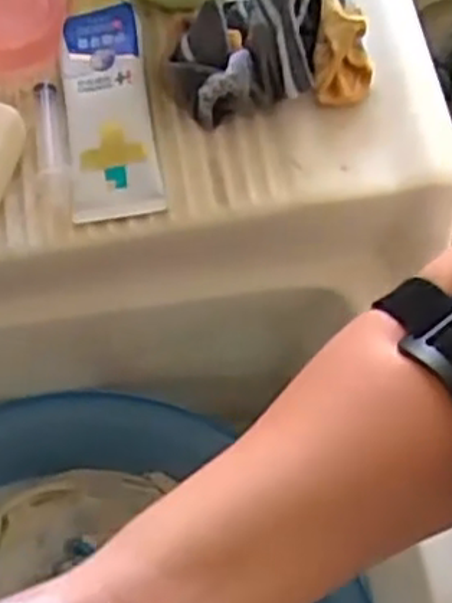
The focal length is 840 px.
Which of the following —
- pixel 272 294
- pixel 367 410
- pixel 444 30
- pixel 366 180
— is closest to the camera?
pixel 367 410

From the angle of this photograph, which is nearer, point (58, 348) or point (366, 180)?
point (366, 180)

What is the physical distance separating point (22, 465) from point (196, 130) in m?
0.26

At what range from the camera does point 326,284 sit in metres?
0.48

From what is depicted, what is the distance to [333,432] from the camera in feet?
0.98

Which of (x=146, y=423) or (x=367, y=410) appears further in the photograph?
(x=146, y=423)

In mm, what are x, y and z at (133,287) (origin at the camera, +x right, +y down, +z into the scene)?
(-51, -8, 460)

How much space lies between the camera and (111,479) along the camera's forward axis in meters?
0.58

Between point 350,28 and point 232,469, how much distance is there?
23.8 centimetres

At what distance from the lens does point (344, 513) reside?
0.30 meters

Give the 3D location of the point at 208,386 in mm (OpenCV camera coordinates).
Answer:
(-12, 58, 565)

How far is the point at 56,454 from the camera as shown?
0.56m

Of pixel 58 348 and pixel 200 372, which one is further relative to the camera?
pixel 200 372

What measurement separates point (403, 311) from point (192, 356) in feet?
0.73

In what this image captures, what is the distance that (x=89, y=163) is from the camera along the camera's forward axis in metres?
0.44

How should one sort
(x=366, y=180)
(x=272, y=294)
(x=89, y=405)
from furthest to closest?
1. (x=89, y=405)
2. (x=272, y=294)
3. (x=366, y=180)

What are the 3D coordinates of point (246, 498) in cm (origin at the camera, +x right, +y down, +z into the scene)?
(0.7, 7.1, 29.6)

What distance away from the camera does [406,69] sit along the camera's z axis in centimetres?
44.3

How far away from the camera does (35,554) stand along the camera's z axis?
1.828 feet

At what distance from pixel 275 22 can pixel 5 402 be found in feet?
0.95

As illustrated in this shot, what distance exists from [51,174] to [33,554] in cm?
27.3

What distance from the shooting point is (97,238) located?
43.2cm

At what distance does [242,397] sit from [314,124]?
21.0cm
